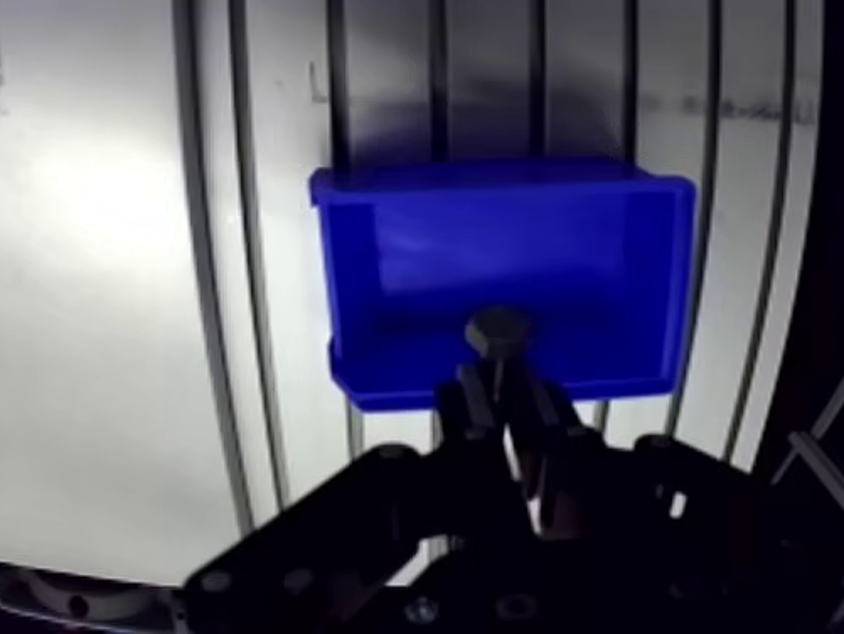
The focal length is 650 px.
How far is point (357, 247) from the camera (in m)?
0.32
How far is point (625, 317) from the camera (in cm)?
33.0
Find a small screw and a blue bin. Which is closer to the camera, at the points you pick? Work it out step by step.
Small screw: pixel (423, 607), depth ≈ 9.0 cm
Blue bin: pixel (553, 238), depth ≈ 33.3 cm
Comparison: 9.0 < 33.3
Answer: small screw
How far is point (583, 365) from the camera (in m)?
0.30
